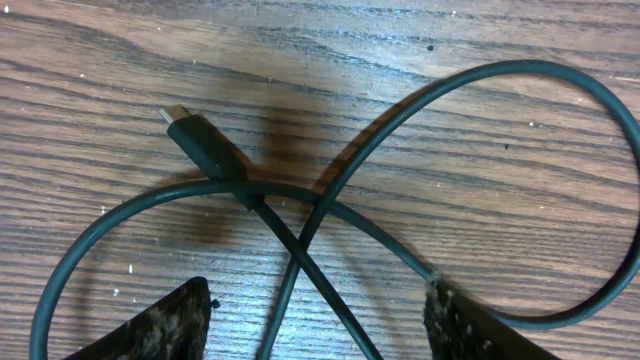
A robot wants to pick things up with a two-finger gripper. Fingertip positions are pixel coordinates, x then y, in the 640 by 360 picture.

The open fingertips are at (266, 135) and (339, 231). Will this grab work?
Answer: No

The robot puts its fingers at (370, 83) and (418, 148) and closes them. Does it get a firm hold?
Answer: Yes

